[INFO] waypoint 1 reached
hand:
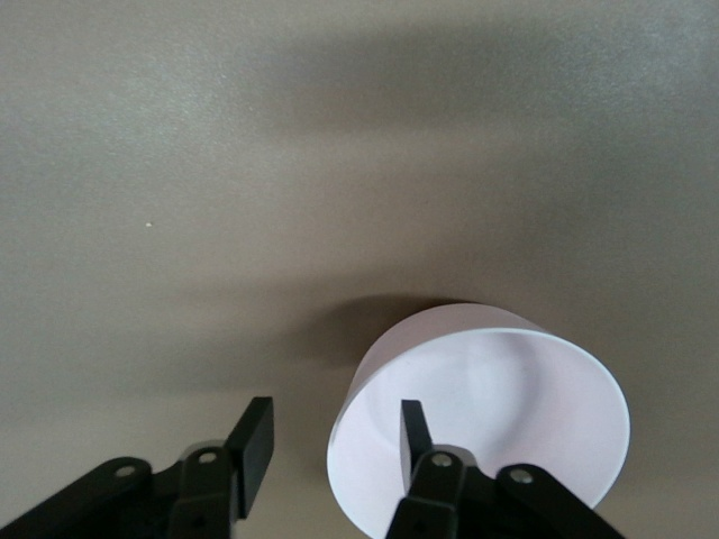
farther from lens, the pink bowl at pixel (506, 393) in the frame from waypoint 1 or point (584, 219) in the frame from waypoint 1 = the pink bowl at pixel (506, 393) in the frame from waypoint 1
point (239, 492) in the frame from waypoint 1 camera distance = 12.3 centimetres
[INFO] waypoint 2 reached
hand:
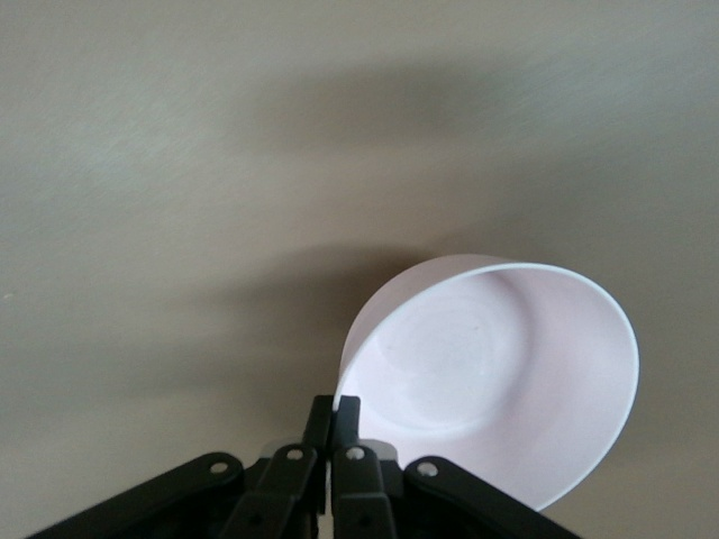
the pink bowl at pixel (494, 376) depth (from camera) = 20.1 centimetres
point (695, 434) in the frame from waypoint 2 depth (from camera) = 27.4 centimetres
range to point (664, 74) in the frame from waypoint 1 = 16.0 centimetres
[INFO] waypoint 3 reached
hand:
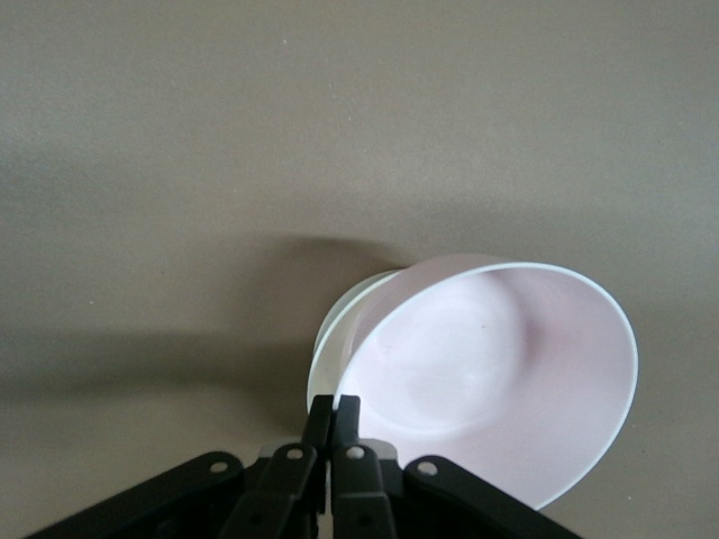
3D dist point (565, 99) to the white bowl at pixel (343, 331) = 18.3 centimetres
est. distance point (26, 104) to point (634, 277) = 34.3 centimetres
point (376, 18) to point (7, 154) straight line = 17.3 centimetres
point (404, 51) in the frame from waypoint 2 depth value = 19.0 centimetres
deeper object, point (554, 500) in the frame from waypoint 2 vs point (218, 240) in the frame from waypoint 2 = point (218, 240) in the frame from waypoint 2
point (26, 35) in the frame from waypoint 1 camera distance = 14.8 centimetres
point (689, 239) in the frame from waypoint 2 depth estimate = 23.4 centimetres
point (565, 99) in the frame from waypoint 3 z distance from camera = 24.7 centimetres
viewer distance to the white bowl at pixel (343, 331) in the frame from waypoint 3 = 20.4 centimetres
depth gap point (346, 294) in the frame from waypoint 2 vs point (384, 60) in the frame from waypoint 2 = 3.1 centimetres
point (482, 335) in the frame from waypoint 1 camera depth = 19.3 centimetres
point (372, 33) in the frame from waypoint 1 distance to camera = 15.2 centimetres
